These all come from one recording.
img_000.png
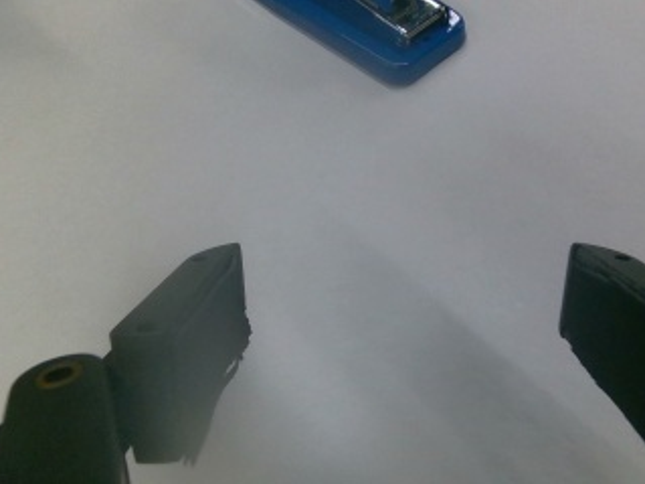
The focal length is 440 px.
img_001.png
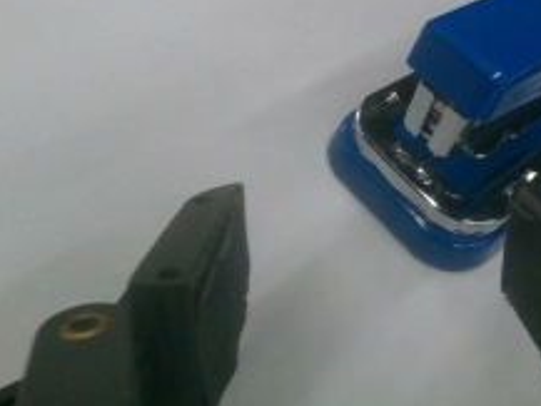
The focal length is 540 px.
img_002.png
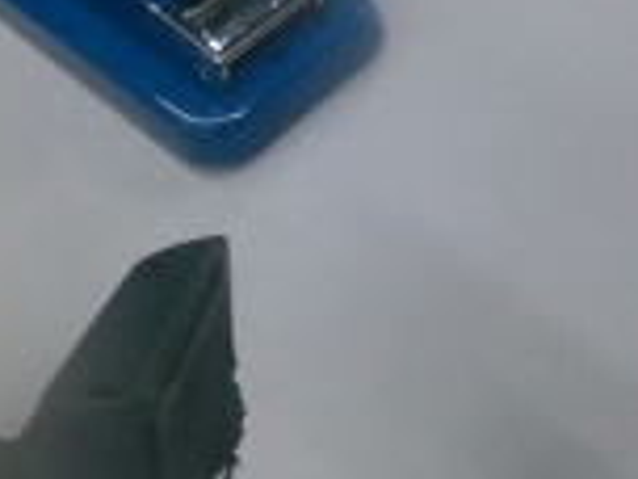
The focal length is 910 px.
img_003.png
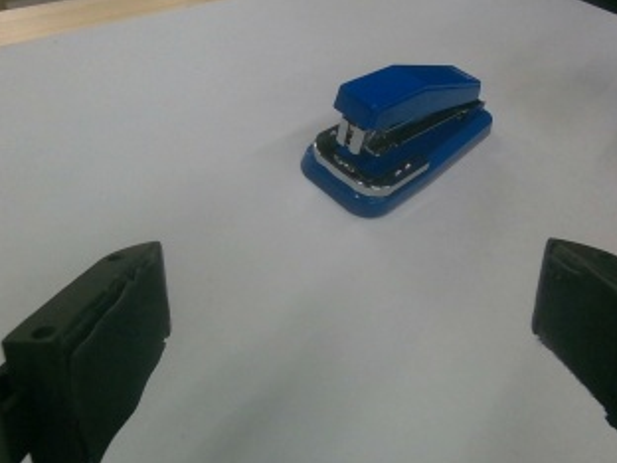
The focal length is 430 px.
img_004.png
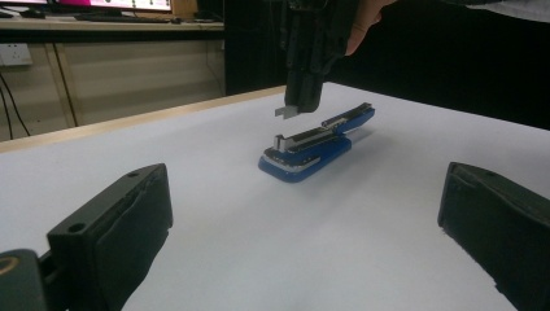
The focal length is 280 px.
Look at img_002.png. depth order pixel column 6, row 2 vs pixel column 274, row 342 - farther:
pixel column 6, row 2
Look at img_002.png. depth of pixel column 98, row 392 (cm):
7.4
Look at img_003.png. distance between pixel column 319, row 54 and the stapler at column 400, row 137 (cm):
13.6
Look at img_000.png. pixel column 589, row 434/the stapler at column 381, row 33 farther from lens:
stapler at column 381, row 33
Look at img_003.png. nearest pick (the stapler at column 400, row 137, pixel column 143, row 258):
pixel column 143, row 258
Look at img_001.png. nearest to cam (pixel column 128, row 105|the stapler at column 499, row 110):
stapler at column 499, row 110
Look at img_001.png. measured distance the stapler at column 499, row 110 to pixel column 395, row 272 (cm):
5.0
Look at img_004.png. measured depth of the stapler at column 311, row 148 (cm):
32.0
